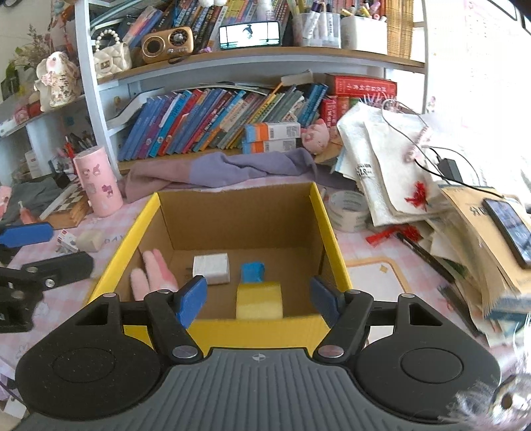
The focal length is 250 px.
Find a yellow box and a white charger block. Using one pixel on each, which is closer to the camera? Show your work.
Yellow box: at (279, 226), depth: about 37.3 cm
White charger block: at (212, 267), depth: about 33.9 cm
Depths: 33.9 < 37.3
Answer: white charger block
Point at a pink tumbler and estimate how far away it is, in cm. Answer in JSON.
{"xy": [93, 166], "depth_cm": 45.4}
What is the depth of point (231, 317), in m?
0.30
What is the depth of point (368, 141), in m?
0.46
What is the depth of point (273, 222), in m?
0.37
